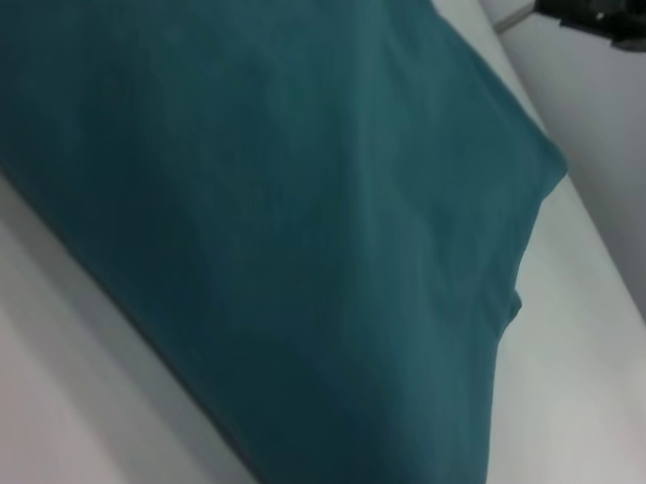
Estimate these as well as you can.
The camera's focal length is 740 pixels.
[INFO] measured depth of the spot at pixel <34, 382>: 168 mm
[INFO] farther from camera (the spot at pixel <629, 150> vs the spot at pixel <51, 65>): the spot at pixel <629, 150>
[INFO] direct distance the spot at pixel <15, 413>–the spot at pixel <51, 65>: 81 mm
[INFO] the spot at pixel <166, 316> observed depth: 192 mm
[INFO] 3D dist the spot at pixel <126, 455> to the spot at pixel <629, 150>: 656 mm
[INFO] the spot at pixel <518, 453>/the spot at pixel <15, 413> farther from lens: the spot at pixel <518, 453>
